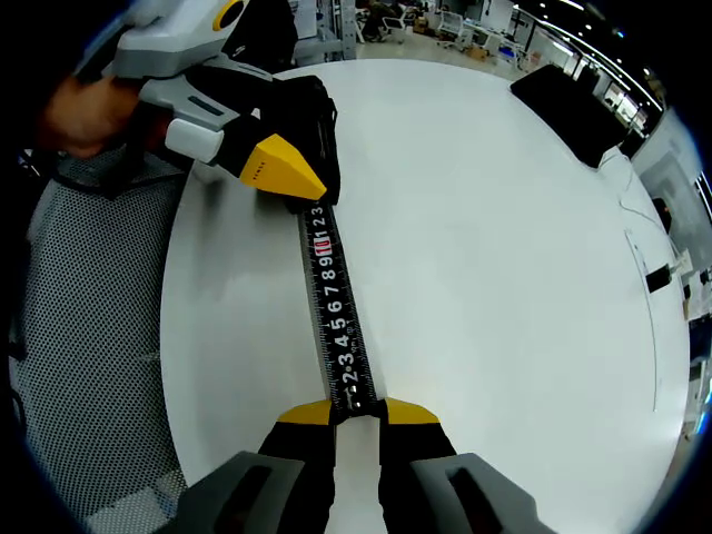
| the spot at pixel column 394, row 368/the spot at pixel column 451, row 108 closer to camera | the spot at pixel column 394, row 368 |
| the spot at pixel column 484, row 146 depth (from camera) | 0.20 m |
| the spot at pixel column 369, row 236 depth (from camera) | 0.16 m |
